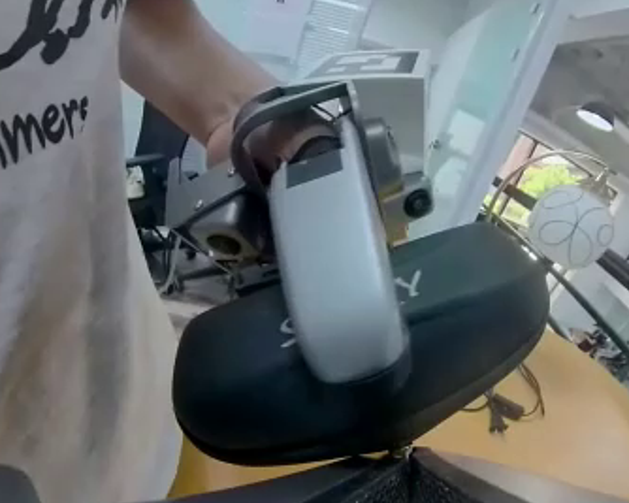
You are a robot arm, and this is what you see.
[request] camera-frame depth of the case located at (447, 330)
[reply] Approx. 0.069 metres
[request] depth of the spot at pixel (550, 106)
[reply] Approx. 3.168 metres
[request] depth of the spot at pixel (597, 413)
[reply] Approx. 0.327 metres
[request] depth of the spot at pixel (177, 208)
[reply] Approx. 0.150 metres
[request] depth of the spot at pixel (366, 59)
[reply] Approx. 0.146 metres
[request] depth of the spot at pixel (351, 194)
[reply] Approx. 0.081 metres
